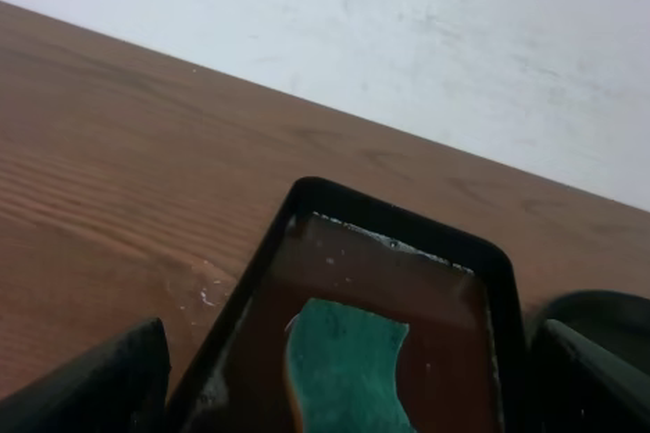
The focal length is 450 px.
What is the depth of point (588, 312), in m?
0.386
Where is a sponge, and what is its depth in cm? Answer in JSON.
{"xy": [347, 404], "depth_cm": 23.0}
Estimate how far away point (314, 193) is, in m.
0.369
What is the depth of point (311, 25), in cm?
52.7
